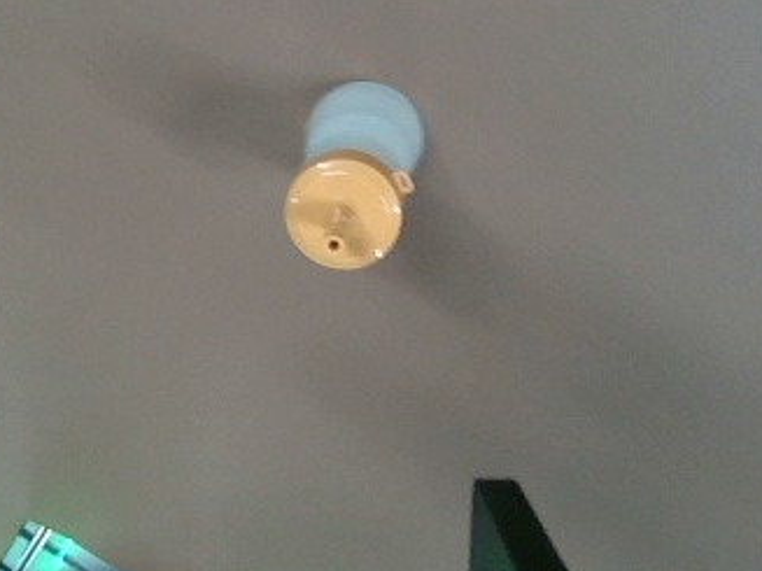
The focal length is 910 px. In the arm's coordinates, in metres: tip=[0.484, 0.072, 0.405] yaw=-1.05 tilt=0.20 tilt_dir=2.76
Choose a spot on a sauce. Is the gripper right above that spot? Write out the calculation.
Sauce: at (348, 178)
Spot straight below the gripper: (333, 166)
Offset right in the picture ≈ 0.007 m
Offset up in the picture ≈ -0.004 m
Picture right, in the arm's axes = (cos(yaw), sin(yaw)) = (cos(-1.05), sin(-1.05)) = (0.498, -0.867)
Picture up, in the arm's axes = (-sin(yaw), cos(yaw)) = (0.867, 0.498)
Move = offset right · picture right + offset up · picture up = 0.007 · (0.498, -0.867) + (-0.004) · (0.867, 0.498) = (0.000, -0.008) m
New position = tip + move = (0.484, 0.072) + (0.000, -0.008) = (0.484, 0.064) m
Length of the move = √(0.000² + (-0.008)²) = 0.008 m
Lined up (within 0.02 m)? 0.008 < 0.02, so yes
